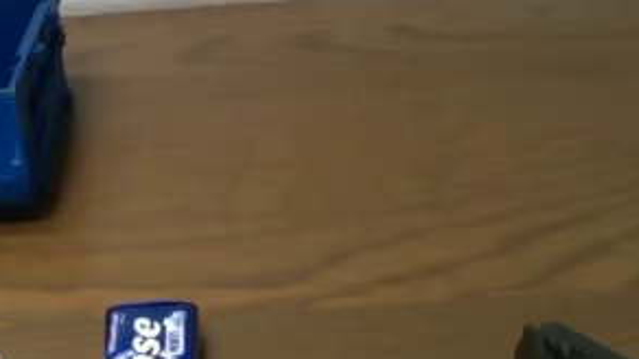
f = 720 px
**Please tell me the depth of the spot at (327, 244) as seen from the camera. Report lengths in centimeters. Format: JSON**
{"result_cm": 37}

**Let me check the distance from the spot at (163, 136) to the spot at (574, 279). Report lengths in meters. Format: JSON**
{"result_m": 0.24}

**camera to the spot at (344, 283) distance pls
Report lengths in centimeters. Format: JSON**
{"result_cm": 35}

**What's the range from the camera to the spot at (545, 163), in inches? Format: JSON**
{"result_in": 17}

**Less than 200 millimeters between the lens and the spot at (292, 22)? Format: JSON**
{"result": false}

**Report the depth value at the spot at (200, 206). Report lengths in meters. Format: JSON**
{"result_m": 0.39}

